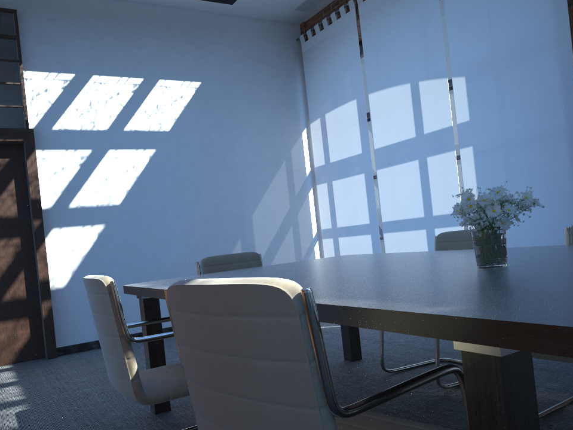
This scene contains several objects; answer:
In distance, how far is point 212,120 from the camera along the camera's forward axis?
6.82 m

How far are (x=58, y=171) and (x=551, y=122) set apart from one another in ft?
16.1

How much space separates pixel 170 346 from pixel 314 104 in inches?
149

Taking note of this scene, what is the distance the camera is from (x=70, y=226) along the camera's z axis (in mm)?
5831

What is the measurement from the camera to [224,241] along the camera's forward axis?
22.1 ft

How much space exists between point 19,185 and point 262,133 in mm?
3039

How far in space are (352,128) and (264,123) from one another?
125cm

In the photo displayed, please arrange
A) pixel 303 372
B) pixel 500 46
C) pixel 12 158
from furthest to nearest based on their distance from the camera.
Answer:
pixel 12 158 > pixel 500 46 > pixel 303 372

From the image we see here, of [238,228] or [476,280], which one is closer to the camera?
[476,280]

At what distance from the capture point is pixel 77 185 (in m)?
5.91

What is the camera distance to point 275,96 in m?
7.33

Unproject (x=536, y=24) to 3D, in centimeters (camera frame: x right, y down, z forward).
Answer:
(209, -159, 448)

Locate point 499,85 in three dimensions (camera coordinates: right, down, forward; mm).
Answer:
(1927, -1170, 4819)

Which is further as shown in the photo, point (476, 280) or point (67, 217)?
point (67, 217)

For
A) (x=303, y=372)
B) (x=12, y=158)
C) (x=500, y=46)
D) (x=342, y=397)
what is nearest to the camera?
(x=303, y=372)

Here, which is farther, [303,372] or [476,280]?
[476,280]

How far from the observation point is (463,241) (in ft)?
11.8

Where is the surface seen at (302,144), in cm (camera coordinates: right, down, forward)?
(22, -99, 749)

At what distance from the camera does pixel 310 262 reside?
12.0ft

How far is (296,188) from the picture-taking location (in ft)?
24.2

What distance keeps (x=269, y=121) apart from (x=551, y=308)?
254 inches

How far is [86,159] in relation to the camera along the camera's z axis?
5989mm

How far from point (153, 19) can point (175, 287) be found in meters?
5.98
